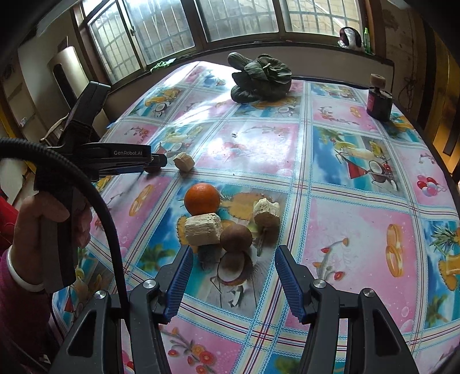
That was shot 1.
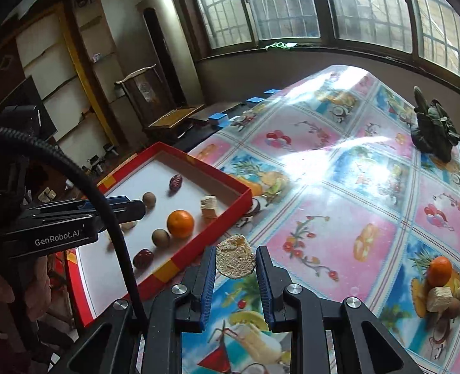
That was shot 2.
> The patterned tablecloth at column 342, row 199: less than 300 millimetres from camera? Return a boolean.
true
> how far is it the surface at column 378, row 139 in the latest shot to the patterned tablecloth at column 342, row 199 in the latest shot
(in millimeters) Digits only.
200
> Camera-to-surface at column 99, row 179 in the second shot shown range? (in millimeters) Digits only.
1426
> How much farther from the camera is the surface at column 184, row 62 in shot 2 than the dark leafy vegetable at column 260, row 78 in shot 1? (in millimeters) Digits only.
1273
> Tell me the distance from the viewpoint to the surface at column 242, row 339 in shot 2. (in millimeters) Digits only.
136
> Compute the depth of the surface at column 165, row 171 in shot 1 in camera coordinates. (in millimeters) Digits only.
243
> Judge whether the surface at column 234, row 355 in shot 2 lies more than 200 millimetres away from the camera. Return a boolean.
false
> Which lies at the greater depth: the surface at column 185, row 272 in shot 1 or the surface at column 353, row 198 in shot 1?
surface at column 353, row 198 in shot 1
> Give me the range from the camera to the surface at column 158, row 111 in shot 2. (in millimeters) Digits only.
1610
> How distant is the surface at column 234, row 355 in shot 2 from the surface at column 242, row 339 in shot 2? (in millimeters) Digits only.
18
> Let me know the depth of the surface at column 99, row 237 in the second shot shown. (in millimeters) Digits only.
262
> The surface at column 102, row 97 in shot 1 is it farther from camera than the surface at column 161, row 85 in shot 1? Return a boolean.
false
